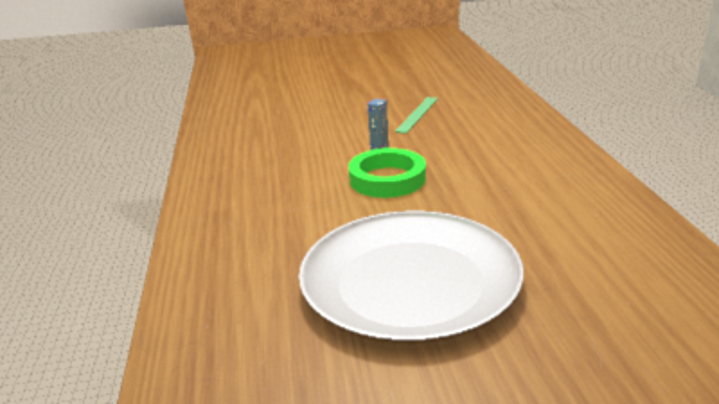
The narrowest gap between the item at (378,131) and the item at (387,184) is 8 millimetres.
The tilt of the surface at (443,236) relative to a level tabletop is 18°.
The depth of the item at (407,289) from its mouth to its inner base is 19 millimetres.
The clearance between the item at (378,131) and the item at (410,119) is 81 millimetres.
